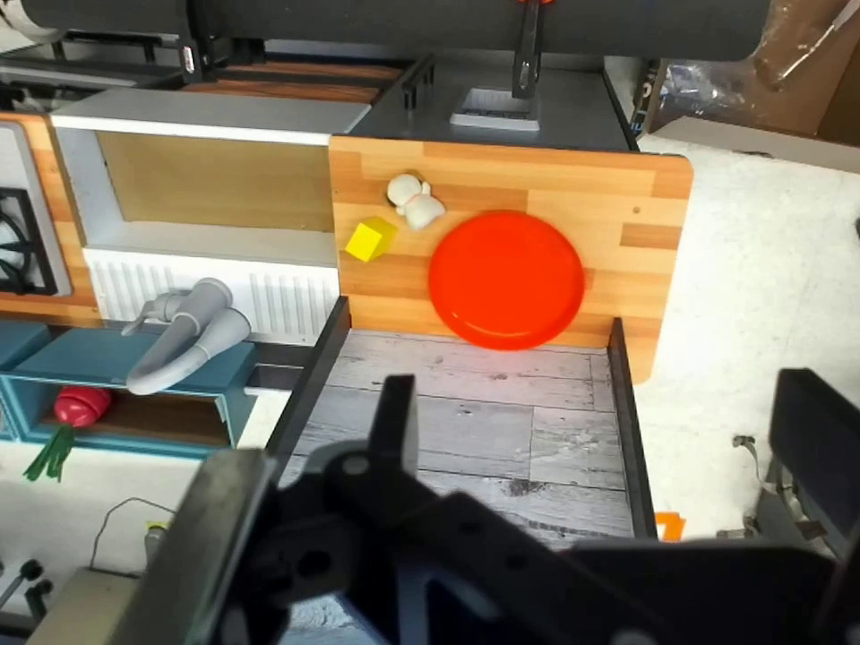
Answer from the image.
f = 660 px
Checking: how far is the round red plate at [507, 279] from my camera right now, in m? 0.772 m
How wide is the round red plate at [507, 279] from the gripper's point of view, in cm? 18.3 cm
